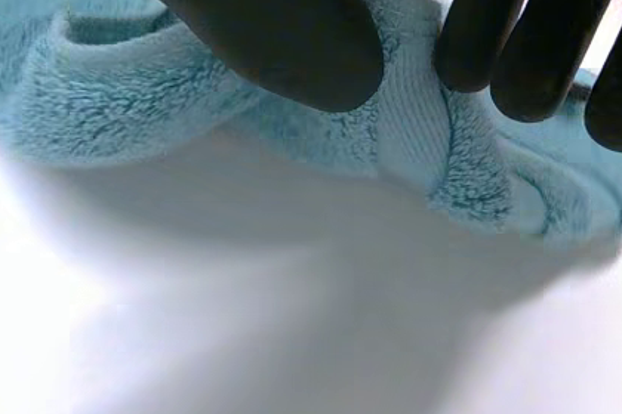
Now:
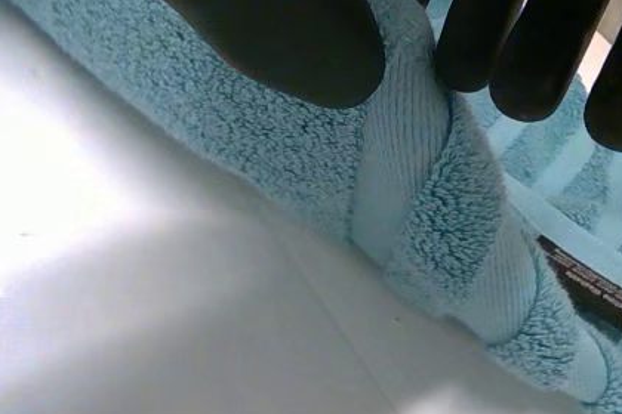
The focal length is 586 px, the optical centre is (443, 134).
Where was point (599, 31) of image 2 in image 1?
out of view
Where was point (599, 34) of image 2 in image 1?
out of view
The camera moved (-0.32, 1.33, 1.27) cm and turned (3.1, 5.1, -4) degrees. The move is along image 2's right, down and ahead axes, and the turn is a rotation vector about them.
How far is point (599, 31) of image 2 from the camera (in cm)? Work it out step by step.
Same point in image 1: out of view, so can't triangulate
Depth: about 67.0 cm
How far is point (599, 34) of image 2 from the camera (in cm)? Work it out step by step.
Same point in image 1: out of view, so can't triangulate
Depth: about 66.9 cm
